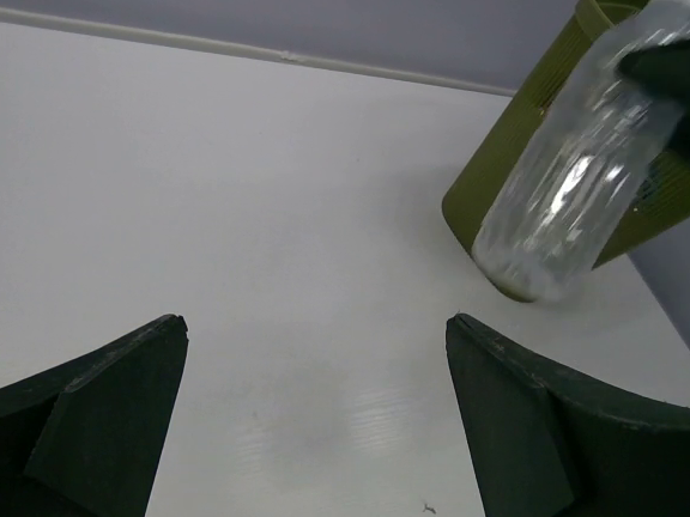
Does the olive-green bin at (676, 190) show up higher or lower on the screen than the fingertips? The olive-green bin at (676, 190) is higher in the frame.
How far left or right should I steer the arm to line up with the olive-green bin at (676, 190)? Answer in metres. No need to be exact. That's 0.32 m to the right.
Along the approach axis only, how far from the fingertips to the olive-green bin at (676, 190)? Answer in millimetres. 240 mm.
